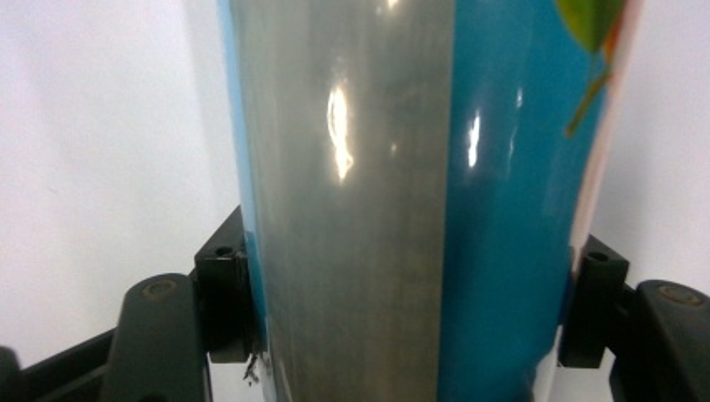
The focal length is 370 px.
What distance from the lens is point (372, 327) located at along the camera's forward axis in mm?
55

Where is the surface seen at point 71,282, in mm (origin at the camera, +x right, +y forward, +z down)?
(-99, 127, 29)

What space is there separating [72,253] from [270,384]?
0.098m

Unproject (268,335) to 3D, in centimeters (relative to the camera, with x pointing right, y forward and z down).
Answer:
(-1.6, 6.7, 2.5)

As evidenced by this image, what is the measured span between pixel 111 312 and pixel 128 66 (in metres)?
0.086

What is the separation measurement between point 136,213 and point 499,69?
12.1 cm

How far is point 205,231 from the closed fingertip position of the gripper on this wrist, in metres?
0.061

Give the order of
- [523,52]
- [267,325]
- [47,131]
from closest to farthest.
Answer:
[523,52]
[267,325]
[47,131]

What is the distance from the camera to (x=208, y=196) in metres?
0.121

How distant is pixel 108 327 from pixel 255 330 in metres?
0.091

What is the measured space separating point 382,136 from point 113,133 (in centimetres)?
10.6

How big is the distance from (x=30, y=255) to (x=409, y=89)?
146 mm

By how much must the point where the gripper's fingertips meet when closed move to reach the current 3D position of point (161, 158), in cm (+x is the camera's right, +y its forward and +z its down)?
(-7.1, 0.5, -2.0)

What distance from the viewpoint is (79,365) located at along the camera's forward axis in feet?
0.203

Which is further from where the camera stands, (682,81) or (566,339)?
(682,81)

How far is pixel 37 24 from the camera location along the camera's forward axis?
0.106 metres

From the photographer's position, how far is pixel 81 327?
0.131m

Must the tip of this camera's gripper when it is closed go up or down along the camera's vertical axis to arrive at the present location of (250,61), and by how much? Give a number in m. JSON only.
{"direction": "up", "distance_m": 0.026}

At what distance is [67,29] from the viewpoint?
107mm

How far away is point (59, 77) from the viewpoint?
0.110 m

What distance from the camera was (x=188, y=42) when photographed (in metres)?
0.109

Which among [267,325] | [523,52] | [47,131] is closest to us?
[523,52]

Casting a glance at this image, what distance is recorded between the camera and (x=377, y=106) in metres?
0.045

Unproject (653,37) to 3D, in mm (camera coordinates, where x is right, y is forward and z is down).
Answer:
(92, 112, -50)

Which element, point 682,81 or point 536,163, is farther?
point 682,81

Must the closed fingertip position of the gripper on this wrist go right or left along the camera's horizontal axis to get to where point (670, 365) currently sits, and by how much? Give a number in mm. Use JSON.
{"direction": "right", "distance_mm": 37}
